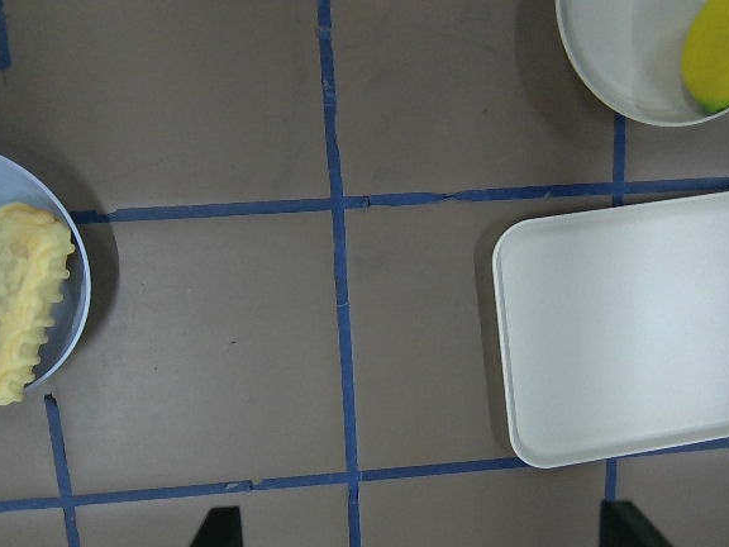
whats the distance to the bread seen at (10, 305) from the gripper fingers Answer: 0.383 m
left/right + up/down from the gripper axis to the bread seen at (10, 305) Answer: 0.274 m to the left, 0.033 m up
